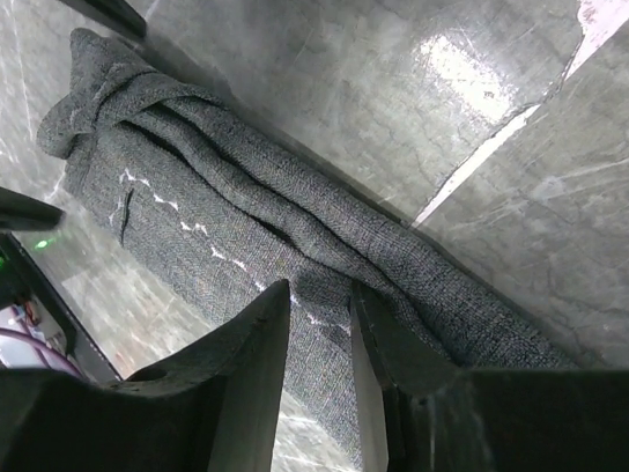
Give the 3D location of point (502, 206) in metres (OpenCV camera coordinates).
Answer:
(0.047, -0.007, 0.113)

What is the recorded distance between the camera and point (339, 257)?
14.1cm

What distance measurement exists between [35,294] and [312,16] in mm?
414

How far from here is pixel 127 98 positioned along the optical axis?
0.158 m

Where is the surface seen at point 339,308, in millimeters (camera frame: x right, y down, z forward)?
(8, 24, 149)

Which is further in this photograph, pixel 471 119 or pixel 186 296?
pixel 186 296

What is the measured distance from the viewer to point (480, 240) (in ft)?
0.395

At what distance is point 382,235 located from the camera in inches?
5.28

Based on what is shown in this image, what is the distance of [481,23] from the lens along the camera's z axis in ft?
0.323

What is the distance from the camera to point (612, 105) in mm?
89

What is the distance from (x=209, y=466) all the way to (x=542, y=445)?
47 mm

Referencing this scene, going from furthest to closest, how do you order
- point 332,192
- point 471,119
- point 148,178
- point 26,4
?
1. point 26,4
2. point 148,178
3. point 332,192
4. point 471,119

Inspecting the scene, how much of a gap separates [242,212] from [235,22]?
6.1 cm

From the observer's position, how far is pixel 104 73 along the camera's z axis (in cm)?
16.0

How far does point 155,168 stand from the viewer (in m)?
0.171

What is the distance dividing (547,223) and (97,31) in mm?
194

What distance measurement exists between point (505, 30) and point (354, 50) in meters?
0.040

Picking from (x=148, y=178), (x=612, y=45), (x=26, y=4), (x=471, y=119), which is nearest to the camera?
(x=612, y=45)

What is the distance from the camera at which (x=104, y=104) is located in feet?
0.527

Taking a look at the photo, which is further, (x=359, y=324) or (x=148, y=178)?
(x=148, y=178)

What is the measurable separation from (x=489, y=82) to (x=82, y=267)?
32.5 centimetres

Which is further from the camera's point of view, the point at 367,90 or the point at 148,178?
the point at 148,178

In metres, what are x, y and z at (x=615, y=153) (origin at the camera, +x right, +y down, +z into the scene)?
(0.063, -0.017, 0.091)
